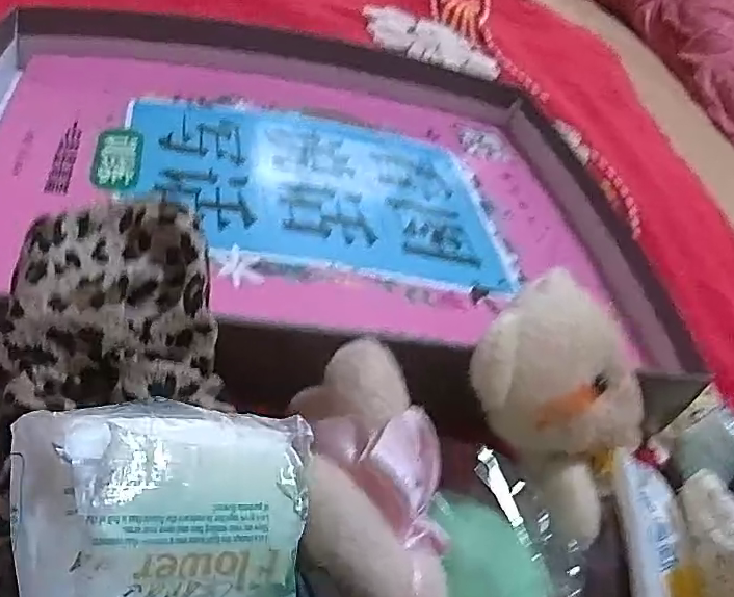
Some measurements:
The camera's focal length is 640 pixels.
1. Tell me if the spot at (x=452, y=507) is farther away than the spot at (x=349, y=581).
Yes
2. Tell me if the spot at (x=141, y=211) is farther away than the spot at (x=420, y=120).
No
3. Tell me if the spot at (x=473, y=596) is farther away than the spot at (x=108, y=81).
No
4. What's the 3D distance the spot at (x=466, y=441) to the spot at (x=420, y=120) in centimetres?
24.0 cm
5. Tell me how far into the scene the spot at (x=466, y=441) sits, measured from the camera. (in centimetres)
16.8 cm
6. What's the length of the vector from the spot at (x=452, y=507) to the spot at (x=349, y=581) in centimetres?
5.2 cm
